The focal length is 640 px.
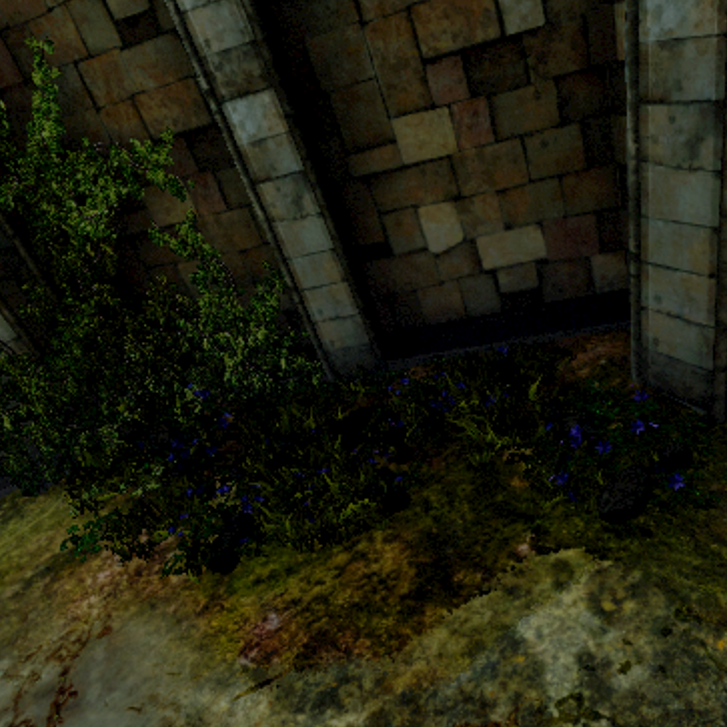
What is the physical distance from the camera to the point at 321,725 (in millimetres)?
3979

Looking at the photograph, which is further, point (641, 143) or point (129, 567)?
point (129, 567)

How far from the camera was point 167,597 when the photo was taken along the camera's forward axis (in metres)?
5.59

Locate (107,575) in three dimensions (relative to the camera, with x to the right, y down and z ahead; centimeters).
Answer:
(-228, 197, 616)

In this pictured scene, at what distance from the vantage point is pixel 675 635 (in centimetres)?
354

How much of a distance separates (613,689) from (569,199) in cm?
473

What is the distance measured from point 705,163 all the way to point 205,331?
580cm

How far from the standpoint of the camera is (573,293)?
687 centimetres

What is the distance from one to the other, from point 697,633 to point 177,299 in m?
6.94

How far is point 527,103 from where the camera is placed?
6.17 m

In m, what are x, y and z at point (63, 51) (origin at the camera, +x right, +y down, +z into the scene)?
(-2.94, -3.11, 7.38)

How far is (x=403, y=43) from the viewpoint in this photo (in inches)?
248

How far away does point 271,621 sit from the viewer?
193 inches

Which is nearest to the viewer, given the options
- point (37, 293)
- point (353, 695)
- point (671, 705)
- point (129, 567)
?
point (671, 705)

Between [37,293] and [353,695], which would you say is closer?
[353,695]

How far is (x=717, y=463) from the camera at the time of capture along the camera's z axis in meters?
4.57

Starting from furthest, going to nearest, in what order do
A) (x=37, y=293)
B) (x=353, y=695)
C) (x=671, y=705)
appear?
(x=37, y=293)
(x=353, y=695)
(x=671, y=705)

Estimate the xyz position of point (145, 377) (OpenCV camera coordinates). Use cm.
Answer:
(-266, 23, 864)

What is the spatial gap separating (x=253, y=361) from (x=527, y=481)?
4150mm

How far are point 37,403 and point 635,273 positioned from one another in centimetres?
638

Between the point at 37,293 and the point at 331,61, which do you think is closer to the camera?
the point at 331,61

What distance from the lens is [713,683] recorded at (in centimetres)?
326

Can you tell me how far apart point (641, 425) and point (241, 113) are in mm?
4690
